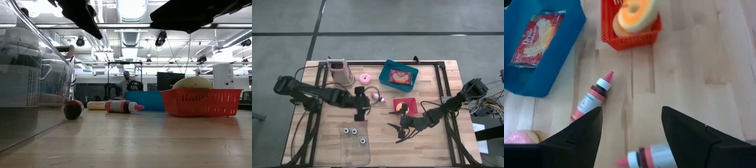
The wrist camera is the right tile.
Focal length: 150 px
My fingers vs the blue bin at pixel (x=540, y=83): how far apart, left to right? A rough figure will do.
17cm left.

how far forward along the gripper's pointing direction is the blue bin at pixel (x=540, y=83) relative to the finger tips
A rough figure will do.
20cm.

